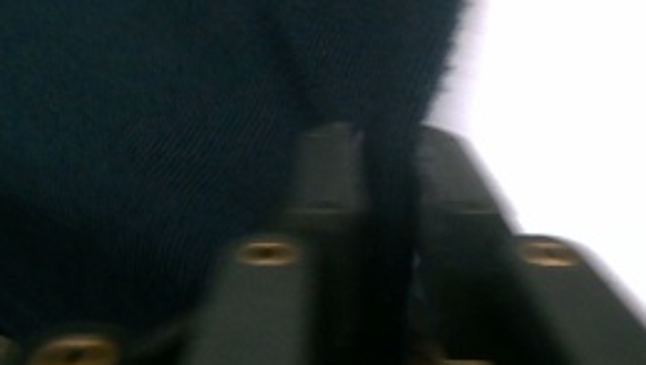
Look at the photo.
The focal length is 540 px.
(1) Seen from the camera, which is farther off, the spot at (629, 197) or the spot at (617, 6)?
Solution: the spot at (617, 6)
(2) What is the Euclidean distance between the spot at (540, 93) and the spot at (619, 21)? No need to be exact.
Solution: ~41 mm
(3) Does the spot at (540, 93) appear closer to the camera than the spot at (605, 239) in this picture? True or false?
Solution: false
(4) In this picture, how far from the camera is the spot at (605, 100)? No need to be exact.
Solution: ~145 mm
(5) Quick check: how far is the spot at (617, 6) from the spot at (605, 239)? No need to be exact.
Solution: ~83 mm
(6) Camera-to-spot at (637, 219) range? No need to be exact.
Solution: ~126 mm
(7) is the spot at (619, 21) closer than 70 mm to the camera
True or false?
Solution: false
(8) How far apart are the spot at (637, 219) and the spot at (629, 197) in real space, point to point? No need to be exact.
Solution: ~6 mm
